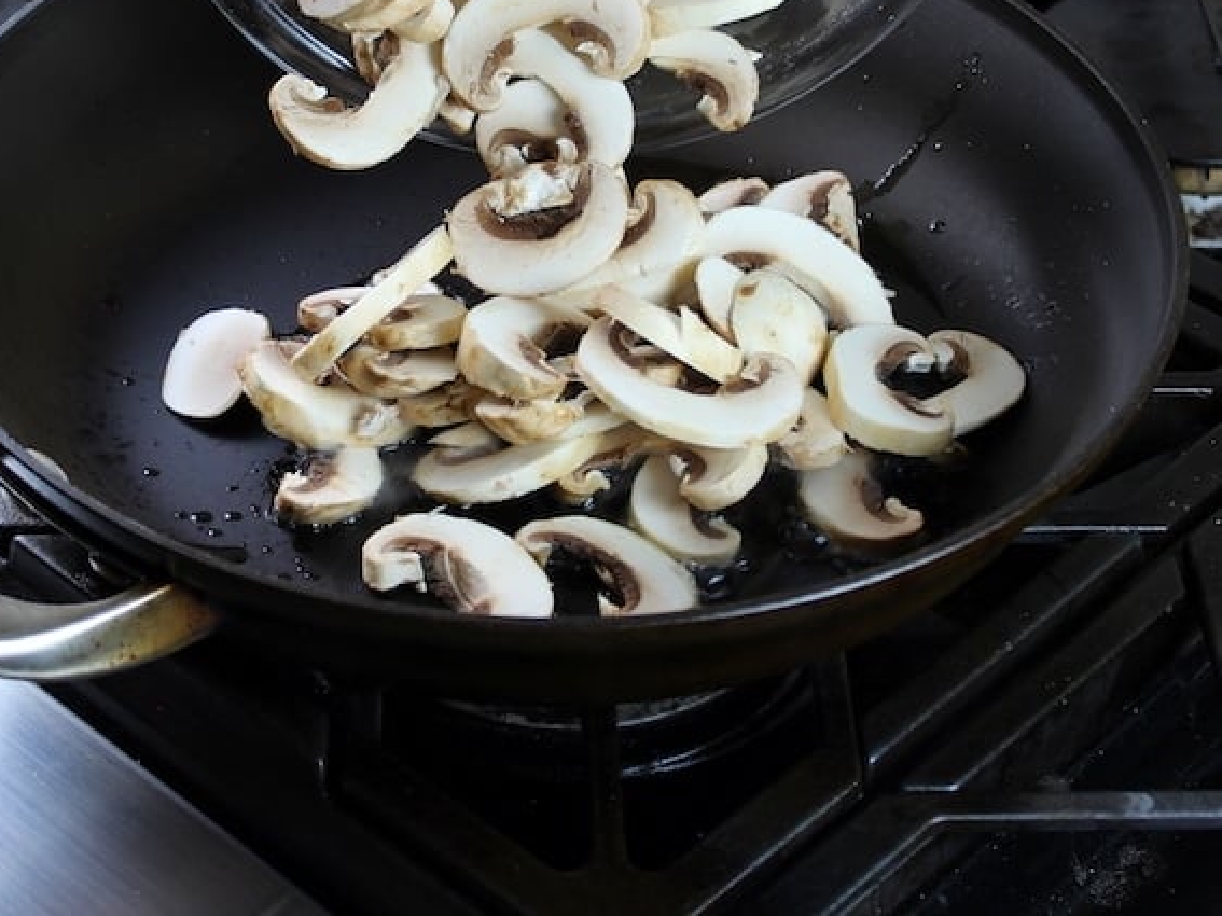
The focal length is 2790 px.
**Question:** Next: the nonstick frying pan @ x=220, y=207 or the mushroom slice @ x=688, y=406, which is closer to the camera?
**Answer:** Looks like the mushroom slice.

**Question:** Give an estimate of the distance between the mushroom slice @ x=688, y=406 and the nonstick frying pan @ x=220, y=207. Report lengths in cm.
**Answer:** I'd say 16.2 cm.

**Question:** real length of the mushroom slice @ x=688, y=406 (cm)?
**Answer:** Roughly 5.1 cm at its longest.

